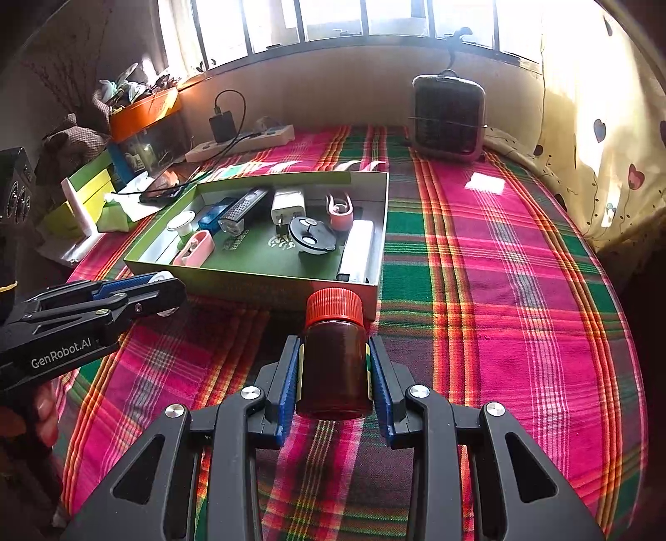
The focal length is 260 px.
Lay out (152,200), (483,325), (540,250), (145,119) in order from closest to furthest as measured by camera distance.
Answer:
(483,325) < (540,250) < (152,200) < (145,119)

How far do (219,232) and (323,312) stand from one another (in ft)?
0.657

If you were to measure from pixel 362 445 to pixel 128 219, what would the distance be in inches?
16.75

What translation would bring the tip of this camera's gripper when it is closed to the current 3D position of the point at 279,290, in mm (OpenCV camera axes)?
(-34, -29, 35)

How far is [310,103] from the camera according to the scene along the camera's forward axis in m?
0.485

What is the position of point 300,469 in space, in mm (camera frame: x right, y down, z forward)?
(-16, 100, 108)

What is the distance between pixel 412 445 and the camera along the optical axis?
0.065m

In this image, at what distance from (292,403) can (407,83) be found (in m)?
0.580

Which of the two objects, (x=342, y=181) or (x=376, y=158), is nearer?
(x=342, y=181)

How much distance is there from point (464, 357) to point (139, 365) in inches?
9.47

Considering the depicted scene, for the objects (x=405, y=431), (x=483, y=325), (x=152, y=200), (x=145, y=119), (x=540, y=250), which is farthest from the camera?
(x=145, y=119)

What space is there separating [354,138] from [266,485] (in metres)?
0.510

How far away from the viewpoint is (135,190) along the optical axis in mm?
340

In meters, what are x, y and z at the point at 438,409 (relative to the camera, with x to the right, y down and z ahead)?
(0.033, 0.041, 0.068)

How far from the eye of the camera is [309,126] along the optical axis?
0.527m

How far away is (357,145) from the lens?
0.402m

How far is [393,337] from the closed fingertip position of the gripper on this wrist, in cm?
4.7

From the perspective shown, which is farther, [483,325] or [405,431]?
[483,325]

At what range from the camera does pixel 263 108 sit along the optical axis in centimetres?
51.2

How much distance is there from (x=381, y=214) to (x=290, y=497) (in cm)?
24.0

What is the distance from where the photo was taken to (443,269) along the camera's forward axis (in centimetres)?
18.9

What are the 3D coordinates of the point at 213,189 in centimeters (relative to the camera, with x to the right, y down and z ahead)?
(-15.0, -11.5, 28.9)

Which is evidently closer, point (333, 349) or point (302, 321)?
point (333, 349)

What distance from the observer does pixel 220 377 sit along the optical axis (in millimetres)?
150

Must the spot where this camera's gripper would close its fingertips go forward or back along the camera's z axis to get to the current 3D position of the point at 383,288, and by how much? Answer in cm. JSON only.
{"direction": "forward", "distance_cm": 5.5}

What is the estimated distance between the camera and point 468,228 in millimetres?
221

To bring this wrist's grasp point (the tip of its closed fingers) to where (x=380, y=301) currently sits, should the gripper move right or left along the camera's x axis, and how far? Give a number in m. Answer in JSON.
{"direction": "right", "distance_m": 0.034}
